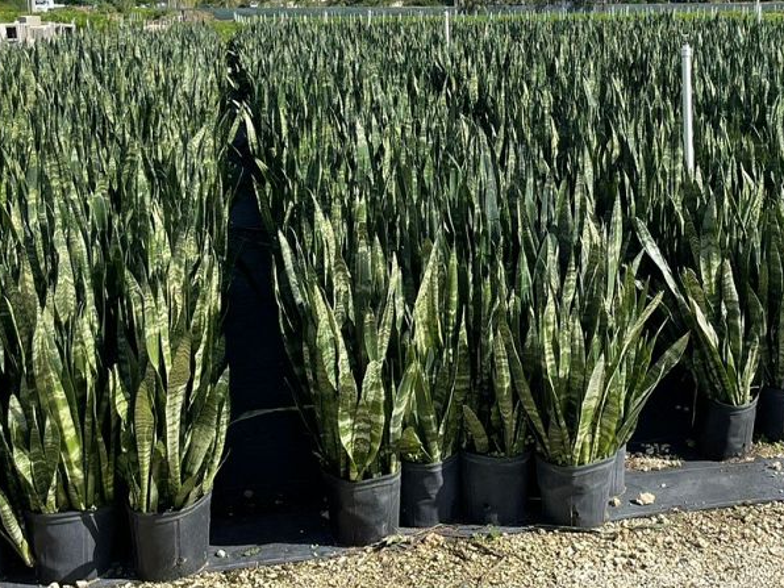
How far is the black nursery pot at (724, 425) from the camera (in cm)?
336.3
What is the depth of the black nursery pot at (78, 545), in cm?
265.6
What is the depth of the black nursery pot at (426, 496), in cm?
294.5
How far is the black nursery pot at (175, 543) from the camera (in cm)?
265.2
